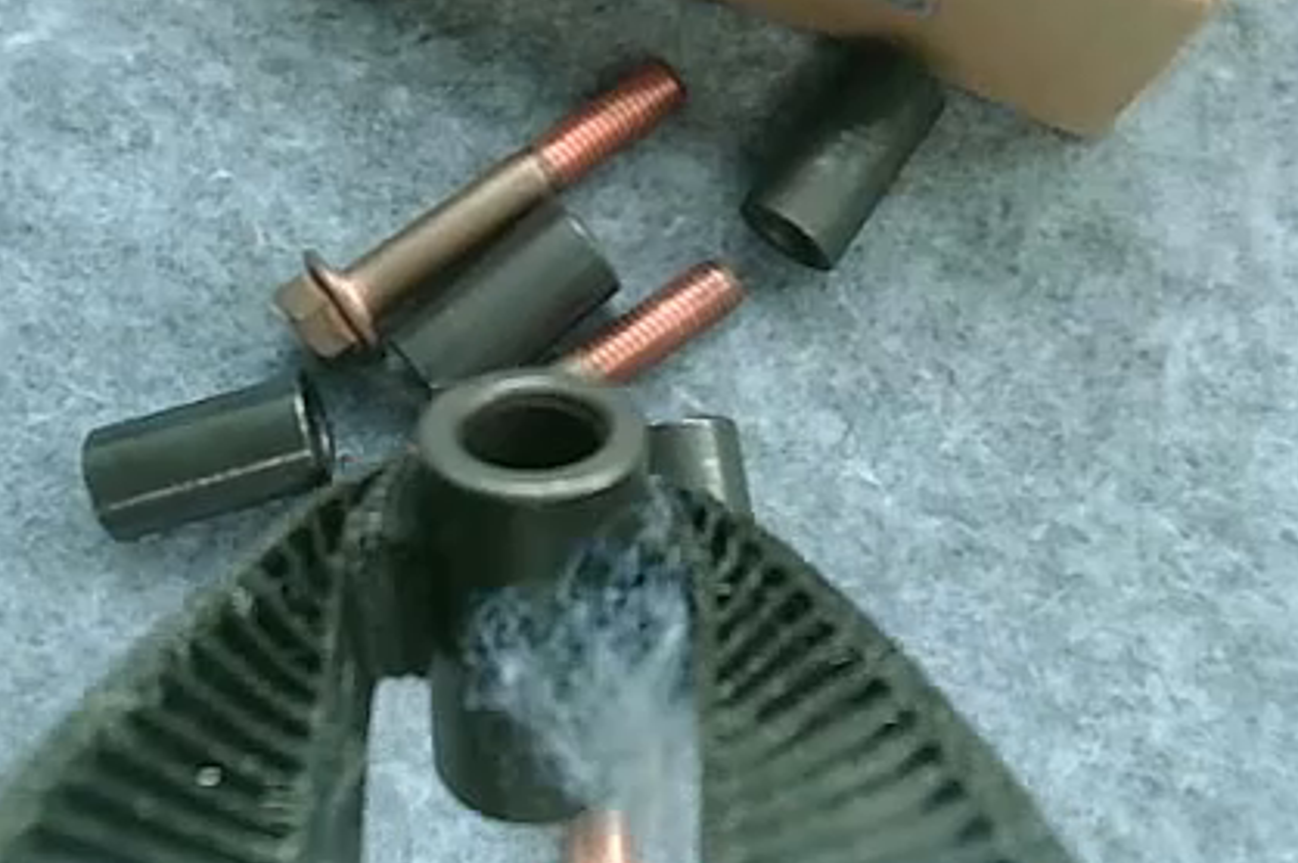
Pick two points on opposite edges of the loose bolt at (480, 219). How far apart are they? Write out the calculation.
Actual size ≈ 7.4 cm
Edge pixels: (295, 329), (686, 99)
Size in the image = √((686 − 295)² + (329 − 99)²) = 454 px
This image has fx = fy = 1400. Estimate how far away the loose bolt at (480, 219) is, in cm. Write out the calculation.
Distance from the camera = focal length × actual size ÷ size in the image = 1400 × 7.4 ÷ 454 = 22.8 cm
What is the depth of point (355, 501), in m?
0.115
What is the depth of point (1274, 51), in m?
0.237
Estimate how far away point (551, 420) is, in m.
0.117
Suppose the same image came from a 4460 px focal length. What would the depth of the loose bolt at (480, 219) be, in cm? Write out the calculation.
Distance from the camera = focal length × actual size ÷ size in the image = 4460 × 7.4 ÷ 454 = 72.7 cm
